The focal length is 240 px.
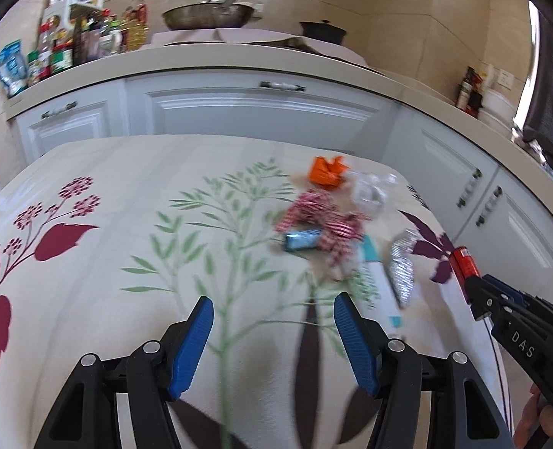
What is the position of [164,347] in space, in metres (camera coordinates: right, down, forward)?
(-0.041, 0.044, 0.070)

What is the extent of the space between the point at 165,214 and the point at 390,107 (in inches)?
29.20

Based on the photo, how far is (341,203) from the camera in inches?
10.41

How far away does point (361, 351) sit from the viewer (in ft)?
0.25

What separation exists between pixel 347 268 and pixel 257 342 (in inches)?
3.48

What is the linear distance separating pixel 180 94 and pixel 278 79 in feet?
0.80

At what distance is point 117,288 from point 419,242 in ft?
0.98

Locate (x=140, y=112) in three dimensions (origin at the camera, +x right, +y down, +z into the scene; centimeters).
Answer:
(-33.5, -28.8, 46.5)

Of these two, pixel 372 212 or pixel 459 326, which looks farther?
pixel 372 212

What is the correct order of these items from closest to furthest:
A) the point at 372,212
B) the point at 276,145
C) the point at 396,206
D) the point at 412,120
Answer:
the point at 372,212 < the point at 396,206 < the point at 276,145 < the point at 412,120

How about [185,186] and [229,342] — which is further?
[185,186]

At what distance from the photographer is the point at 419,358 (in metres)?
0.06

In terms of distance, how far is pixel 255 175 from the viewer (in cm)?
28.5

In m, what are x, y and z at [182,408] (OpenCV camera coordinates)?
(-0.051, 0.099, 0.090)

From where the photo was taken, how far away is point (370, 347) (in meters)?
0.07

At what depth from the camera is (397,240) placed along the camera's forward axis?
212mm

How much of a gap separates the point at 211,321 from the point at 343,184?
0.22 m

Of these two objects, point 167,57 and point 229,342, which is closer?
point 229,342

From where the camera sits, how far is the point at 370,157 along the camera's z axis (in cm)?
76.1

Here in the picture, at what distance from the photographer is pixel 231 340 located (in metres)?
0.13

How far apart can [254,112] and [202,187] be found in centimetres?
40.1

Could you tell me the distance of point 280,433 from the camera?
88 mm

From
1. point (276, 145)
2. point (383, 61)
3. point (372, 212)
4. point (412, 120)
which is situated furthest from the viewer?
point (383, 61)
